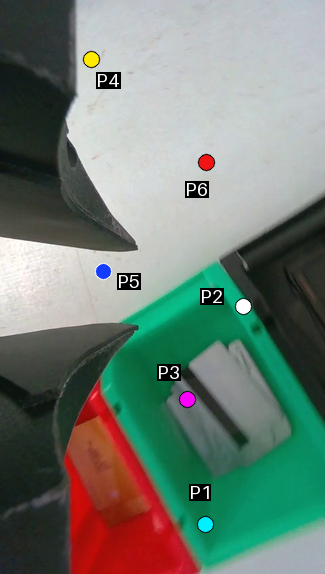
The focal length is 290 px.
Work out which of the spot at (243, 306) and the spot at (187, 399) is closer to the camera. the spot at (243, 306)
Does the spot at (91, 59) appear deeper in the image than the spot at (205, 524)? yes
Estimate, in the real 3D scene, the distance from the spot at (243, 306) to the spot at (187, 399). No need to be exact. around 12 cm
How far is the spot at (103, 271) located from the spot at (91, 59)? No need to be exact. around 22 cm
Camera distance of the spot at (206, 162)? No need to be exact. around 27 cm
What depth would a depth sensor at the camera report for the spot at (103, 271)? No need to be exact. around 29 cm
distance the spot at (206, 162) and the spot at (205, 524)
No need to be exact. around 30 cm
